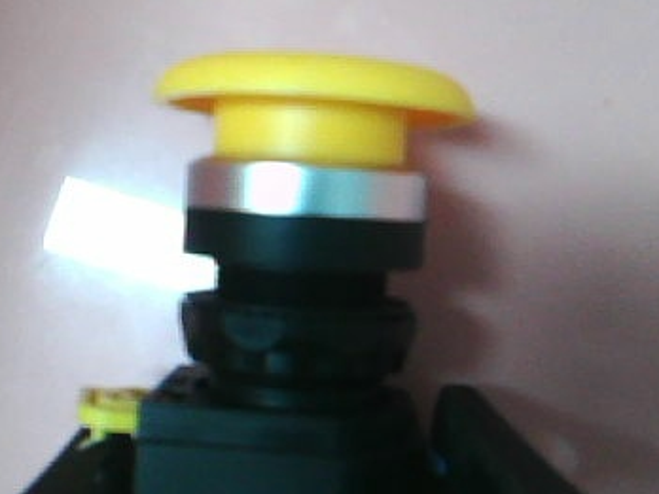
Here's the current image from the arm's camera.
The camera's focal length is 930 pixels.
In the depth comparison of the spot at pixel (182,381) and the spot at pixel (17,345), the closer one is the spot at pixel (182,381).
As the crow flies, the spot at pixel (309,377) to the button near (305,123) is 1 inch.
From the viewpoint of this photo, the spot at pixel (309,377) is 4 inches away.
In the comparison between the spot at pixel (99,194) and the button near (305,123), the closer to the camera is the button near (305,123).
